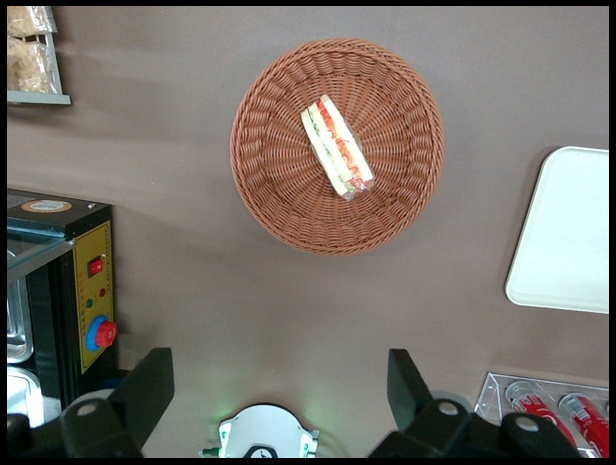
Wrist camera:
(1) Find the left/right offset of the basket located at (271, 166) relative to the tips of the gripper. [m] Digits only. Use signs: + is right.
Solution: -0.044
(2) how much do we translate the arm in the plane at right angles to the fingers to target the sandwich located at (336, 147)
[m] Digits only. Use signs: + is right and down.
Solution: 0.047, -0.113
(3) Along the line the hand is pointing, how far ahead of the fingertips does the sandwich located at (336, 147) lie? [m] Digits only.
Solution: 0.319
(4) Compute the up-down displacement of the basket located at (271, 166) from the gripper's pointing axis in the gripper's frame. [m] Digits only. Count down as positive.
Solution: -0.092
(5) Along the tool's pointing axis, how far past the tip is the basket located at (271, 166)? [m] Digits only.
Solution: 0.410
